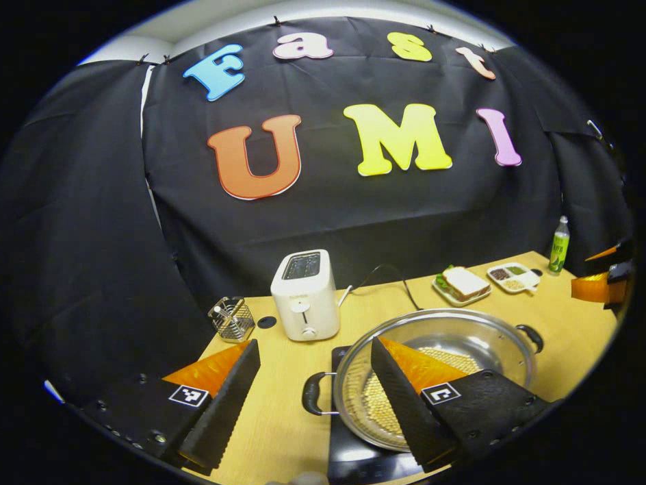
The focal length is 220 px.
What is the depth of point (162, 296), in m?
0.583
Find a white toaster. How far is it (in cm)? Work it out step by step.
Position in the image: (303, 283)
Opposite edges: (275, 302), (335, 290)
Size in pixels = √((335 - 275)² + (302 - 290)²) = 61 px
True size ≈ 11.7 cm
Distance from the camera = focal length · true size / size in pixels = 220 · 11.7 / 61 = 42.2 cm
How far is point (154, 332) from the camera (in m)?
0.522
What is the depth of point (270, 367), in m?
0.370
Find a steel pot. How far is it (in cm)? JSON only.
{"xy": [416, 331], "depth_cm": 29.2}
